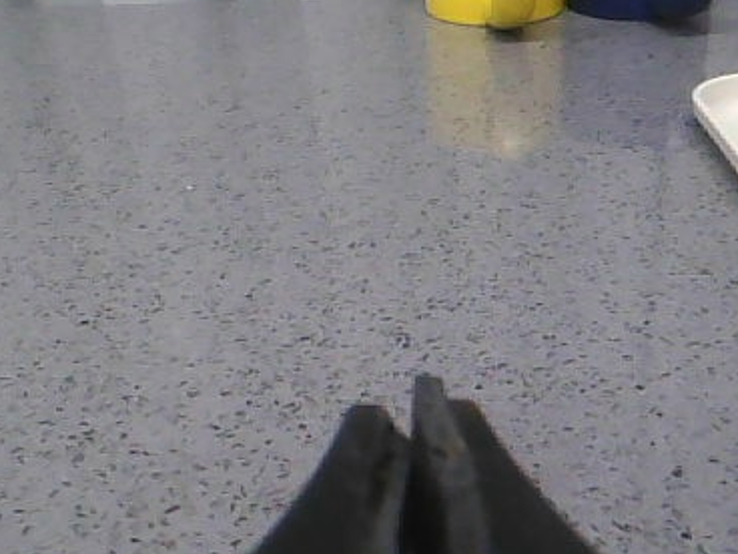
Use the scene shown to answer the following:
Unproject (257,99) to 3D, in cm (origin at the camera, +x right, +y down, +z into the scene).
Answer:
(-5.4, -8.6, 47.7)

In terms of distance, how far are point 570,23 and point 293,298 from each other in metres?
0.35

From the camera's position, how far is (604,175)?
0.37 m

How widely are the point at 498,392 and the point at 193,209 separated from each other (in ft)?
0.52

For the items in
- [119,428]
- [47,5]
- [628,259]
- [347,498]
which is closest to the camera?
[347,498]

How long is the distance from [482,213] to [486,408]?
116 millimetres

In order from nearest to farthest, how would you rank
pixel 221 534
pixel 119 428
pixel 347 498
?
1. pixel 347 498
2. pixel 221 534
3. pixel 119 428

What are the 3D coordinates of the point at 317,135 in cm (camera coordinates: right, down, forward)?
(-2.2, -6.2, 42.7)

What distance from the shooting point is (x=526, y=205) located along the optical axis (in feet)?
1.16

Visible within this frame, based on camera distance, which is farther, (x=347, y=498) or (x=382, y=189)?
(x=382, y=189)

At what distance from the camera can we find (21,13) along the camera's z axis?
2.187 ft

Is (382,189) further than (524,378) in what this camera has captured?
Yes

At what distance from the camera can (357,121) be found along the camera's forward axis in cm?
44.3

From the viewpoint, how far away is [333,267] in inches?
12.49

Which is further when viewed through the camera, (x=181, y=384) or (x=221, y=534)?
(x=181, y=384)

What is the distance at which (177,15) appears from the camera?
645mm

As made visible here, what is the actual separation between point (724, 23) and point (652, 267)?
31.2 centimetres

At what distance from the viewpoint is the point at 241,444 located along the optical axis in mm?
241

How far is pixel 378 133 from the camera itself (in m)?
0.42

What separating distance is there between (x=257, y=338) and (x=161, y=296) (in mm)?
43

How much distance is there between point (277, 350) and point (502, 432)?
7.1 centimetres

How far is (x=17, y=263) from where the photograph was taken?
33.4 centimetres

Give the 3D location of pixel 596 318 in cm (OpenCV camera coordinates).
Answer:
(6.5, 1.2, 28.1)
